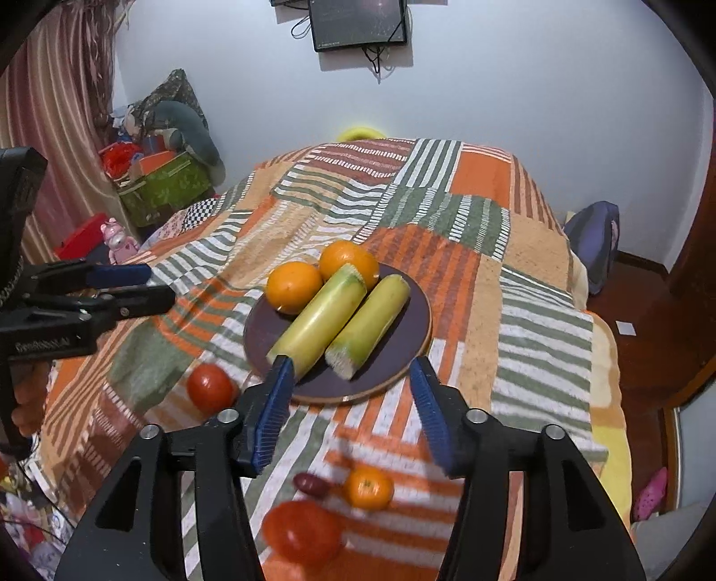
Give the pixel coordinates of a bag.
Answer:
[597,242]

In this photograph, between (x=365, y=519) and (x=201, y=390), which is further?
(x=201, y=390)

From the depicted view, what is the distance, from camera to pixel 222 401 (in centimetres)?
21.5

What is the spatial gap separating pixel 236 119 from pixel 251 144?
17.7 centimetres

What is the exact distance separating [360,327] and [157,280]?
343mm

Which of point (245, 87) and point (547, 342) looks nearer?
point (547, 342)

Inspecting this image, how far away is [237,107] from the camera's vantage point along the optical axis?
3.716ft

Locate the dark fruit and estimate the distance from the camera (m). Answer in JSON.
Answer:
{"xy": [309, 484], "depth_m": 0.163}

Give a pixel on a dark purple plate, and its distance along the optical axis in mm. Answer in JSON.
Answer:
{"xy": [405, 321], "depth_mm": 269}

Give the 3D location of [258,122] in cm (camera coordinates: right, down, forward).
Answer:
(-48.1, -91.9, 119.0)

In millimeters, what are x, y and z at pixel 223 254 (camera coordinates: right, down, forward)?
(-217, -74, 438)

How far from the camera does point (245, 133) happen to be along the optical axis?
125.3cm

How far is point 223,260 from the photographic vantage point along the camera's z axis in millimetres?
423

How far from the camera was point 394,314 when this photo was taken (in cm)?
26.2

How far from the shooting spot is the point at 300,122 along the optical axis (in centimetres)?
115.9

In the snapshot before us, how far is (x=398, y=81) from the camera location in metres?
0.910

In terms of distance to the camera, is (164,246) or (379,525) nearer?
(379,525)

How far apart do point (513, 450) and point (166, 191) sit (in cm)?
163.9

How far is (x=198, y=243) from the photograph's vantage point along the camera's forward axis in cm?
44.5

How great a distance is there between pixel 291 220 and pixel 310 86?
1035 mm
